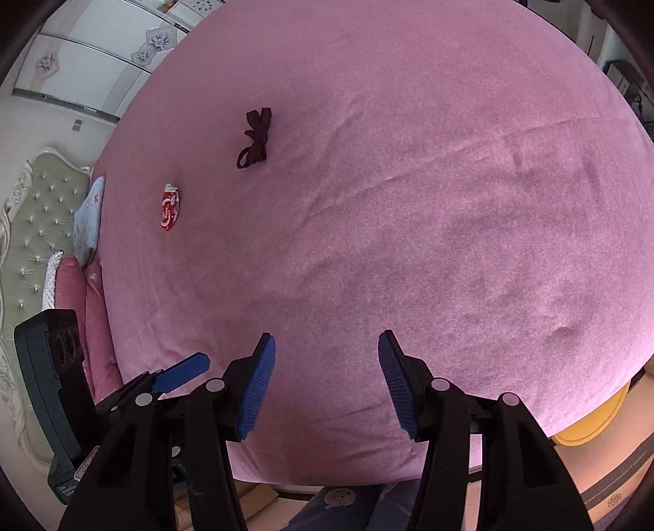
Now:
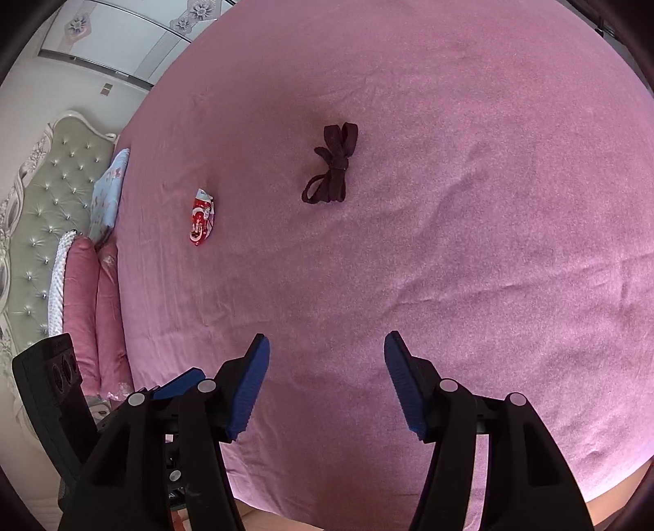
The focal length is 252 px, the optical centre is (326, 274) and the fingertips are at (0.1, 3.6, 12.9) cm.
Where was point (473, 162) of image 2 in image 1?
[352, 108]
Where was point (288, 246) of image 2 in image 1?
[232, 204]
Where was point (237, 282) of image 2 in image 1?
[198, 245]
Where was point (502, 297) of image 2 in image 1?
[386, 188]
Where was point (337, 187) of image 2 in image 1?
[258, 150]
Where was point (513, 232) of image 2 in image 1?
[386, 142]
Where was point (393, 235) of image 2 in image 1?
[299, 172]
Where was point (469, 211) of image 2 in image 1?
[350, 139]
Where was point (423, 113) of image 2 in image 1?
[317, 88]
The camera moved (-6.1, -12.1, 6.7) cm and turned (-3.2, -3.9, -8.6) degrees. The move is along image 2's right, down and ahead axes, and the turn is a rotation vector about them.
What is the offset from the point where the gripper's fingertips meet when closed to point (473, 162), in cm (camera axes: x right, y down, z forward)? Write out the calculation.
Same point in image 1: (352, 108)
Lens distortion: too large to triangulate
Estimated depth ≈ 20.6 cm
Right of the camera ≈ 15.0 cm
Down from the camera ≈ -11.4 cm
From the fingertips = (right, down, depth) − fingertips = (15.0, -11.4, 20.6) − (0.1, 3.6, 12.9) = (14.9, -15.0, 7.7) cm
If I closed now, would that point be between the fingertips? no
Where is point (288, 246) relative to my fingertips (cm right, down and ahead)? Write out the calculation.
Same point in image 1: (232, 204)
Lens distortion: too large to triangulate
Estimated depth ≈ 31.3 cm
Right of the camera = (x − centre x) × depth ÷ focal length = (288 − 326) × 31.3 ÷ 252 = -4.7 cm
Down from the camera = (y − centre y) × depth ÷ focal length = (246 − 274) × 31.3 ÷ 252 = -3.5 cm
From the fingertips = (right, down, depth) − fingertips = (-4.7, -3.5, 31.3) − (0.1, 3.6, 12.9) = (-4.8, -7.1, 18.4) cm
If I closed now, would that point be between the fingertips? no
